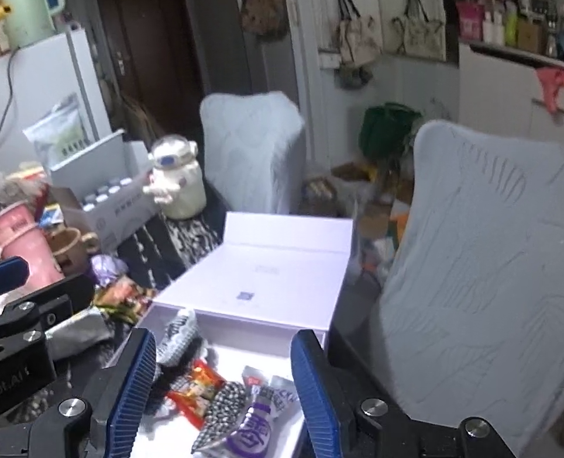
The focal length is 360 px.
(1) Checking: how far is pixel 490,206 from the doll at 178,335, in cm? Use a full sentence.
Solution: In the real scene, pixel 490,206 and the doll at 178,335 are separated by 46.3cm, point to point.
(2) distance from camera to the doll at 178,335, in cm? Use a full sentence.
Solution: The camera sees the doll at 178,335 at a depth of 37.6cm.
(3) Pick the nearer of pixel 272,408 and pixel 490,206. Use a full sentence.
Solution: Measured from the camera, the closer of pixel 272,408 and pixel 490,206 is pixel 272,408.
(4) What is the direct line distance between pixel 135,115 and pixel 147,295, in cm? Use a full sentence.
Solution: The vector from pixel 135,115 to pixel 147,295 has a length of 81.1cm.
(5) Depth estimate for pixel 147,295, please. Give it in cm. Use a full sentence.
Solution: Pixel 147,295 appears at a camera distance of 48.4cm.
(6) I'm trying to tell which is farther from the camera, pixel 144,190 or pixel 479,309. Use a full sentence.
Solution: Of pixel 144,190 and pixel 479,309, the more distant from the viewpoint is pixel 144,190.
